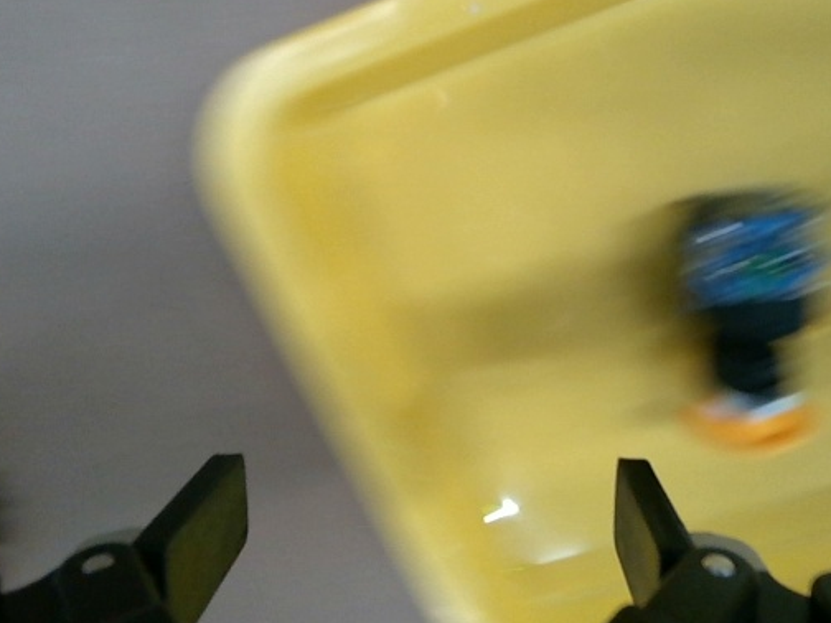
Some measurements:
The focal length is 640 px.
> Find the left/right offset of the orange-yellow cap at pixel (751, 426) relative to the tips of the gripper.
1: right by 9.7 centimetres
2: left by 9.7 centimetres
1
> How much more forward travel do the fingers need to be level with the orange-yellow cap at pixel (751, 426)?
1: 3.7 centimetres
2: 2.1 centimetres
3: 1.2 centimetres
1
